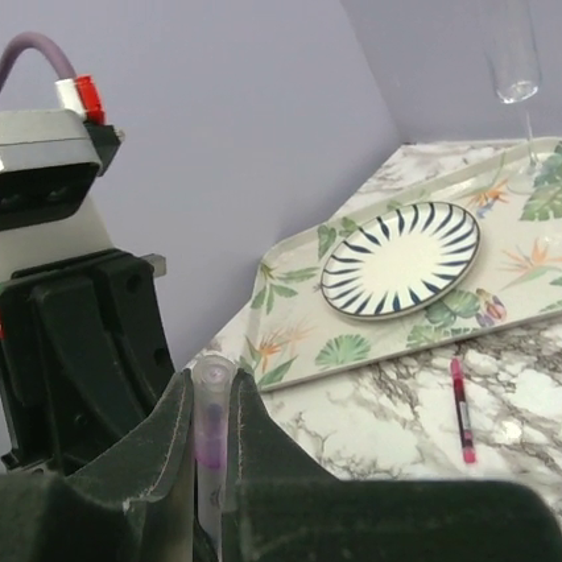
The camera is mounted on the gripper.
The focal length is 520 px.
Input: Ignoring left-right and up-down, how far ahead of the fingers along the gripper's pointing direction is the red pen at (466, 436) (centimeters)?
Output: Approximately 13.4 cm.
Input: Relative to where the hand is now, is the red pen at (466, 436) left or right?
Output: Confirmed: right.
